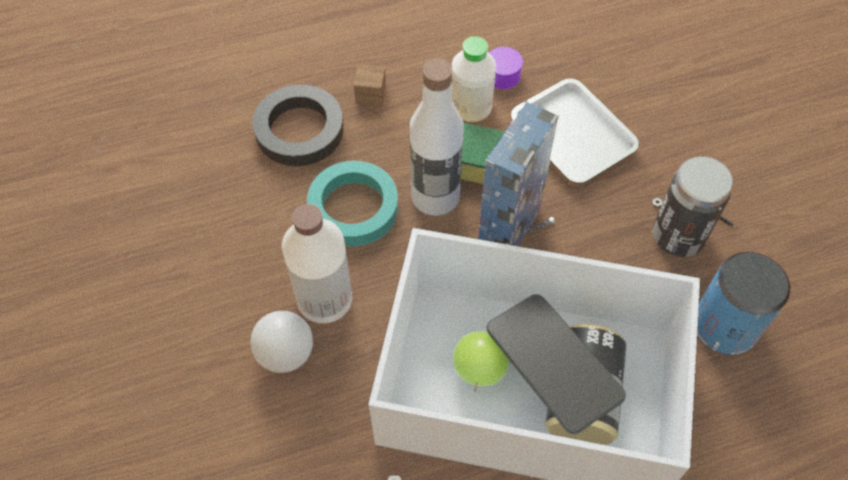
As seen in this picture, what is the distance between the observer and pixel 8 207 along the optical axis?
109.4 centimetres

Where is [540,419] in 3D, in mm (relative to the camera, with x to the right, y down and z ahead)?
(125, 193, 949)

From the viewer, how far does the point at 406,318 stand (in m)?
0.97

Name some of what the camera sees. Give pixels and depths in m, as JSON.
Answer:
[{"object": "bottle", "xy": [317, 265], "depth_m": 0.903}, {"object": "cylinder", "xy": [506, 67], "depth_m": 1.171}]

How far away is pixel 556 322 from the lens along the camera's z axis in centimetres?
92.7

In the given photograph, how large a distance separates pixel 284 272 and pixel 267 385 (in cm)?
14.2

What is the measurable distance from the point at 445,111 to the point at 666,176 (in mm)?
338

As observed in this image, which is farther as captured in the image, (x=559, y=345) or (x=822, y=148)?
(x=822, y=148)

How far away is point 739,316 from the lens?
0.91m

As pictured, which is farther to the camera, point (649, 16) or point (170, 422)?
point (649, 16)

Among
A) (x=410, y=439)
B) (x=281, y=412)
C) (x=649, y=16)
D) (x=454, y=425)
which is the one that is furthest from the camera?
(x=649, y=16)

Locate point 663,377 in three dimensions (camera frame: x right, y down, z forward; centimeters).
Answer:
(26.4, 15.2, 97.4)

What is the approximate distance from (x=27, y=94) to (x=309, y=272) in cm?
55.0

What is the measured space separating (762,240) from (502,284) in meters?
0.33

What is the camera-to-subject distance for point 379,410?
2.767 feet

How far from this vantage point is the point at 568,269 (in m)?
0.93

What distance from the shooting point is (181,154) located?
1.14 metres

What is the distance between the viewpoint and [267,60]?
3.992ft
